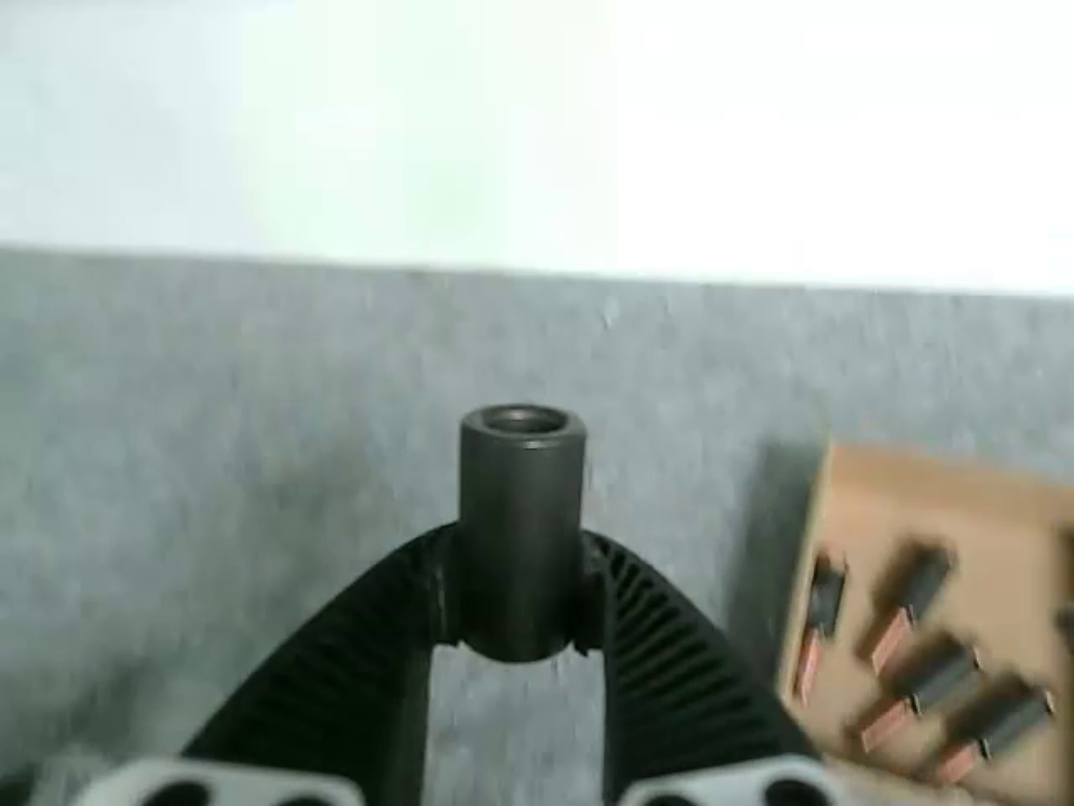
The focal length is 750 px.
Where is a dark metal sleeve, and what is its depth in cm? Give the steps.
Location: (521, 452)
Edges: (459, 531), (580, 534)
Apparent span = √((580 - 459)² + (534 - 531)²) = 121 px
Actual span ≈ 1.7 cm
Distance from the camera = focal length · actual span / apparent span = 750 · 1.7 / 121 = 10.5 cm
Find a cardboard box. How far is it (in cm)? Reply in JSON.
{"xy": [878, 499], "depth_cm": 40.5}
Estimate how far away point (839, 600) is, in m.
0.367
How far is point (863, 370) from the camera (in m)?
0.455
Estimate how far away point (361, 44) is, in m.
0.415
